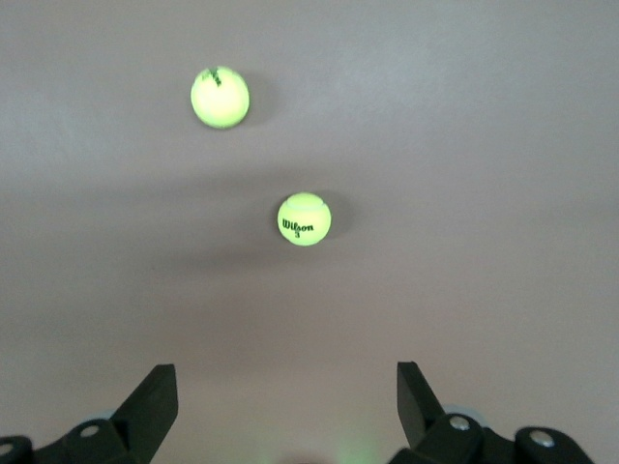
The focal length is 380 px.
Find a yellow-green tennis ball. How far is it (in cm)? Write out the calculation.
Position in the image: (220, 94)
Endpoints: (220, 67), (220, 128)
Size in the image = 128 - 67 = 61 px
True size ~ 6.8 cm
Distance = focal length * true size / size in the image = 380 * 6.8 / 61 = 42.4 cm
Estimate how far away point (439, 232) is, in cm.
52.9
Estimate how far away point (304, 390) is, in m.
0.604
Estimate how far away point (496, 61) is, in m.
0.465
